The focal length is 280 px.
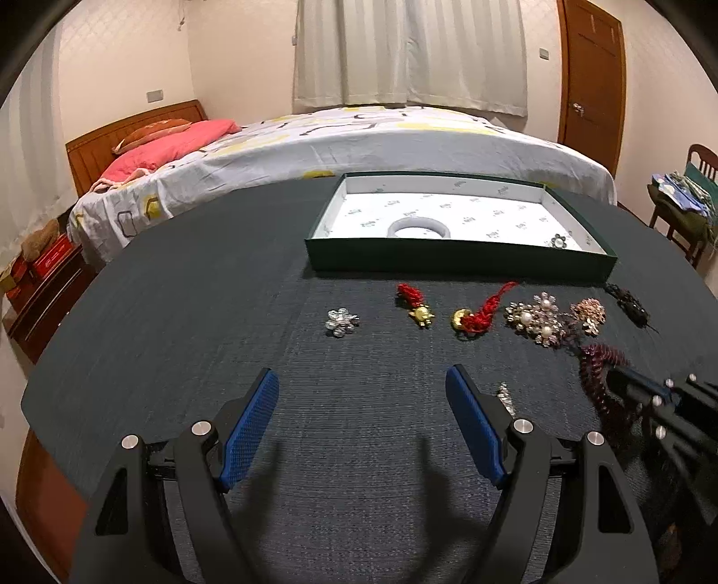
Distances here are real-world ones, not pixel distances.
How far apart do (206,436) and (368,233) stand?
0.883 feet

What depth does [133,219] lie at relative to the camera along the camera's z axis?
0.650 m

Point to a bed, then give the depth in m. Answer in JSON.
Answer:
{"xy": [359, 143], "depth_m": 0.549}

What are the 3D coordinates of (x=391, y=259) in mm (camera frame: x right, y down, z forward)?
(26, -35, 238)

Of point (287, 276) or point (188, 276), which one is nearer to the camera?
point (287, 276)

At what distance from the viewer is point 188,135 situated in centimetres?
99.4

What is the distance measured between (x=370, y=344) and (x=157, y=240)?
17.64 inches

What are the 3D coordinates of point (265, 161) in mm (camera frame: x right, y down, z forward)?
(-236, -337, 582)

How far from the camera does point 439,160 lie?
54.2 cm

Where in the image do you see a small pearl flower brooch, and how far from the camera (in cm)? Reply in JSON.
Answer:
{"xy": [559, 241], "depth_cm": 25.3}

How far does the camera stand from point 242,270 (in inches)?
10.87

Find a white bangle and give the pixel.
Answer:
[419,223]

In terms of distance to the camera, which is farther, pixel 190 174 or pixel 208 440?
pixel 190 174

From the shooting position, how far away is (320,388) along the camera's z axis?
0.166m

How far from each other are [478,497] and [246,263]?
0.970 ft

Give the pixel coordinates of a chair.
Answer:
(679,215)

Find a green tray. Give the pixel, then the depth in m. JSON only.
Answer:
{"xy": [462, 263], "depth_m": 0.231}

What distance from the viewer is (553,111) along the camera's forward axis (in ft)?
4.453

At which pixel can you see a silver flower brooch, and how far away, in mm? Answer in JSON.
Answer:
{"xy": [342, 321], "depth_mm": 197}

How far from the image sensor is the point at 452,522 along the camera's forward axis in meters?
0.098

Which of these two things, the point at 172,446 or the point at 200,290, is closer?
the point at 172,446

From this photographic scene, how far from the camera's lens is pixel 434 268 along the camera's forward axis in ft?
0.784

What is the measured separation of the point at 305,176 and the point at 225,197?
191 millimetres
